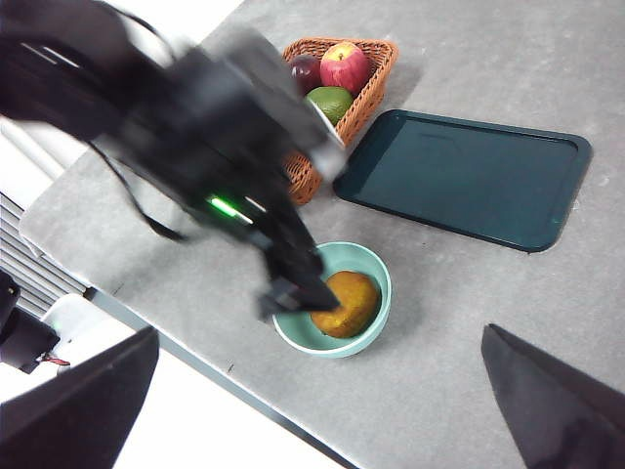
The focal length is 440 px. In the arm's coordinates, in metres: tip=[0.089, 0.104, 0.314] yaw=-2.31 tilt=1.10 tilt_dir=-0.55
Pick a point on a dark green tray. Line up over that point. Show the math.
Dark green tray: at (500, 185)
Spot straight below the gripper: below the picture
Offset right in the picture ≈ 0.111 m
Offset up in the picture ≈ 0.306 m
Picture right, in the arm's axes = (cos(yaw), sin(yaw)) = (cos(-2.31), sin(-2.31)) = (-0.674, -0.739)
Picture up, in the arm's axes = (-sin(yaw), cos(yaw)) = (0.739, -0.674)
Move = offset right * picture right + offset up * picture up = 0.111 * (-0.674, -0.739) + 0.306 * (0.739, -0.674) = (0.151, -0.288) m
New position = tip + move = (0.089, 0.104) + (0.151, -0.288) = (0.240, -0.184) m
Length of the move = sqrt(0.151^2 + (-0.288)^2) = 0.325 m
Lined up to begin with (within 0.02 m)? 0.325 >= 0.02, so no
